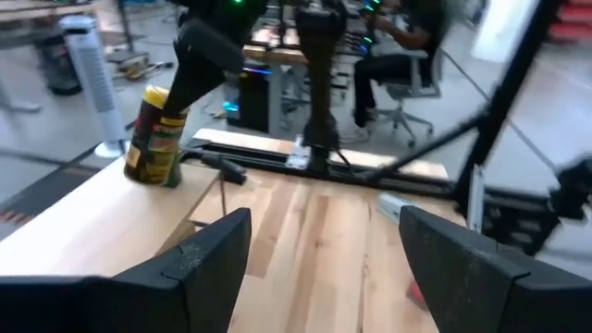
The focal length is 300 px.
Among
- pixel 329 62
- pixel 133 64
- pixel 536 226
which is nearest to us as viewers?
pixel 329 62

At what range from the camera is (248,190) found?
74.2 cm

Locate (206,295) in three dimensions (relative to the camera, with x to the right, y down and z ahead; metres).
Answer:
(-0.021, 0.029, 0.068)

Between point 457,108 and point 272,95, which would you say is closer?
point 272,95

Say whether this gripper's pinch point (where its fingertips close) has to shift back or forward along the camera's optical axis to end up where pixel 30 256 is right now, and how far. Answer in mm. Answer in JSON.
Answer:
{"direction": "forward", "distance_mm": 254}

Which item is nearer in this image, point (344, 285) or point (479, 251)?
point (479, 251)

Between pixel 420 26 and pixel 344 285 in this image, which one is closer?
pixel 344 285

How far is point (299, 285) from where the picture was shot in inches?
20.53

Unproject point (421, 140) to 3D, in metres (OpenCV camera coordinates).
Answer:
(1.148, -0.269, 2.778)

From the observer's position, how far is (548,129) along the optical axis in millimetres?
3055

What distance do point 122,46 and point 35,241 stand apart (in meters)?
4.943

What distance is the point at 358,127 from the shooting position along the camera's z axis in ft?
9.529

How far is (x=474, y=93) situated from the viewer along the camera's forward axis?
3.954 meters

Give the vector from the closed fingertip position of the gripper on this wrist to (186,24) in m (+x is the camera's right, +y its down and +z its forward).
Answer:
(-0.093, -0.127, 0.112)

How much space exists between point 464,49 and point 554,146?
3.330 meters

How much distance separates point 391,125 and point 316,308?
2727 millimetres

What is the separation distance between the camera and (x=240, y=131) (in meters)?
2.774

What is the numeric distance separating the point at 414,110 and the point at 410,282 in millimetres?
3115

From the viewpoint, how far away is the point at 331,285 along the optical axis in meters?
0.525

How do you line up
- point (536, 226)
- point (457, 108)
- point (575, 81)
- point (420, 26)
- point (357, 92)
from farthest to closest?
1. point (575, 81)
2. point (457, 108)
3. point (357, 92)
4. point (420, 26)
5. point (536, 226)

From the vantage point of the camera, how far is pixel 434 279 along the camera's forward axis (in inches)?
3.40

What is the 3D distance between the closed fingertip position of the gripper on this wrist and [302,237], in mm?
523

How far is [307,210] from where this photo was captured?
2.265 ft

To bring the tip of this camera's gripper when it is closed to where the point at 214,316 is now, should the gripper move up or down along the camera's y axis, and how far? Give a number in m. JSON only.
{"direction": "down", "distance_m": 0.017}

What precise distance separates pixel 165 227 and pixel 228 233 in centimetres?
38.1

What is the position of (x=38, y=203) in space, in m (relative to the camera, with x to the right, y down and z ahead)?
(-1.573, 0.206, 1.796)

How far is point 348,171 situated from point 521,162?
7.907 ft
